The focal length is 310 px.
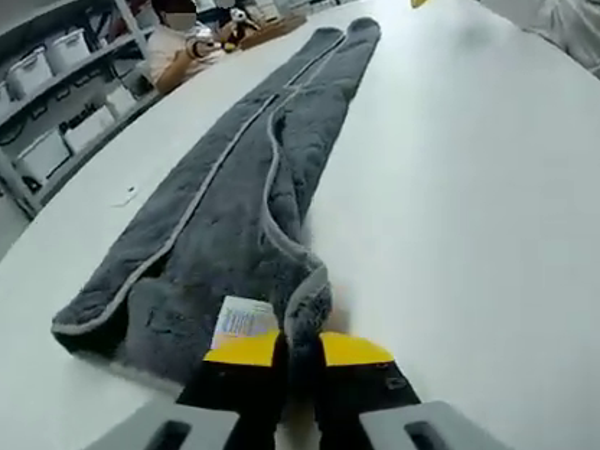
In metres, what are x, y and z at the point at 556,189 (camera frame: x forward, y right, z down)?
(0.131, 0.150, -0.016)

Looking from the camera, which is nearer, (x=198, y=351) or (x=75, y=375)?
(x=198, y=351)

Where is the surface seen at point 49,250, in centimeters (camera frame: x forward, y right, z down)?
(38.3, -41.7, 5.4)

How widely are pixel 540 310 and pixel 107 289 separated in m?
0.267

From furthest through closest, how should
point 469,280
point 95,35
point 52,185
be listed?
point 95,35 > point 52,185 > point 469,280

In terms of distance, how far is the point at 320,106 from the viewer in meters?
0.314

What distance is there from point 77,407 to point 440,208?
0.906 feet

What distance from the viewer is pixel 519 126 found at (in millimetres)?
179

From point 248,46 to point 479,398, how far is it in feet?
4.792

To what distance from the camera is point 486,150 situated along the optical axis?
0.177 metres

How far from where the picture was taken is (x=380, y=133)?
243 millimetres

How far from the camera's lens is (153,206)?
282 millimetres

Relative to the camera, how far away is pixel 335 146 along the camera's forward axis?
253mm

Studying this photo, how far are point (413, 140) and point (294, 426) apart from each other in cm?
20.5

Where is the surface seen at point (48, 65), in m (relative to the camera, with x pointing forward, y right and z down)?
(1.402, -1.830, -1.099)

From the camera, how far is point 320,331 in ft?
0.420

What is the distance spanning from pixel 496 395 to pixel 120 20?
329.5cm

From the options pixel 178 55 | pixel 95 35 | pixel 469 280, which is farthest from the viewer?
pixel 95 35

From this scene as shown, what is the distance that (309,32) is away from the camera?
2.932ft

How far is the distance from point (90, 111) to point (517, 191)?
10.081 ft

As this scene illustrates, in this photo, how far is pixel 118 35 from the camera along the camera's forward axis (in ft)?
6.819

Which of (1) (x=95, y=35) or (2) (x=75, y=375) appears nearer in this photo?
(2) (x=75, y=375)

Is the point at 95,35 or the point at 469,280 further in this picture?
the point at 95,35
